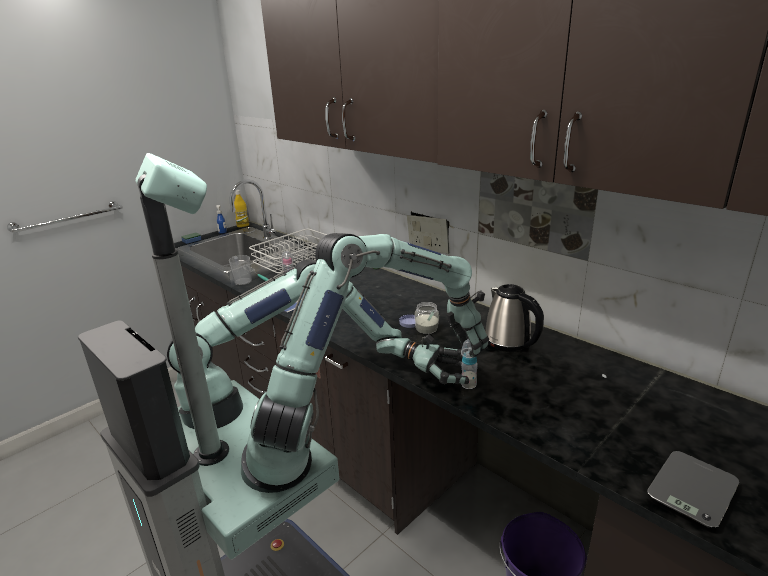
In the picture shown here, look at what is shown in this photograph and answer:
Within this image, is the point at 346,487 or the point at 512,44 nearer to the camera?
the point at 512,44

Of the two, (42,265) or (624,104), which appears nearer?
(624,104)

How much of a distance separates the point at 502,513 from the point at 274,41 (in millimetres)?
2168

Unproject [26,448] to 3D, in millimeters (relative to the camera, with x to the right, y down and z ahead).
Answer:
(-1877, 843, 2703)

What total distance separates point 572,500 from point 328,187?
1.819 metres

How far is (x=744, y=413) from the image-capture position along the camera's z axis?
57.91 inches

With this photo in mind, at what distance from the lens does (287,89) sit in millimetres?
2059

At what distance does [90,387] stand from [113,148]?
1314mm

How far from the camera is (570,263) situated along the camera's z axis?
1.795m

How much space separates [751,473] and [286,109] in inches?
76.90

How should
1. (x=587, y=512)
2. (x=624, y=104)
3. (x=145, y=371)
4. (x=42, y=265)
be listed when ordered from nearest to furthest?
(x=145, y=371), (x=624, y=104), (x=587, y=512), (x=42, y=265)

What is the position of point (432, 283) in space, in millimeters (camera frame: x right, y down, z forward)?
(218, -20, 2311)

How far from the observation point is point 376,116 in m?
1.764

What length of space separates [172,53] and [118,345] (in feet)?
7.089

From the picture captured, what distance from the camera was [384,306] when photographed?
2.155 m

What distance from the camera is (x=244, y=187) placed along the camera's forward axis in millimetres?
3204

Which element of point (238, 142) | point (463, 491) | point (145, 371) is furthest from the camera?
point (238, 142)

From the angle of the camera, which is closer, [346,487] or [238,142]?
[346,487]

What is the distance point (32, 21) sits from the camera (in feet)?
7.367

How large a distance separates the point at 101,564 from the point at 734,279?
2491mm

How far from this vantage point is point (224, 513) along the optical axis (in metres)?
1.160

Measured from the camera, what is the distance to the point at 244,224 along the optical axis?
319.1cm

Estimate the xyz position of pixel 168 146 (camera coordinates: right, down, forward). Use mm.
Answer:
(-1175, -771, 2806)
